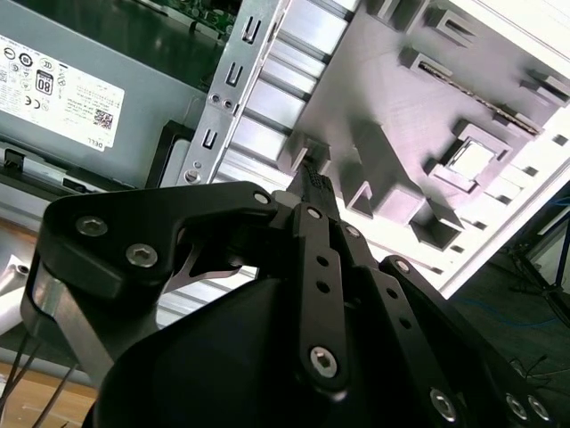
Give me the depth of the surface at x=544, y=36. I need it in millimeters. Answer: 308 mm
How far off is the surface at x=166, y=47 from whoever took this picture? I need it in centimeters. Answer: 30.1 cm
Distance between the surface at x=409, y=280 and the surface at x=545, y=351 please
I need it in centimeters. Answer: 227.9 cm
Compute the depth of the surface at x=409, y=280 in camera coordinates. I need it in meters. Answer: 0.114 m
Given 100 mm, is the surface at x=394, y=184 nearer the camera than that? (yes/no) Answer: No
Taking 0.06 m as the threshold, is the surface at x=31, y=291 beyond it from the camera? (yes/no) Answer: Yes
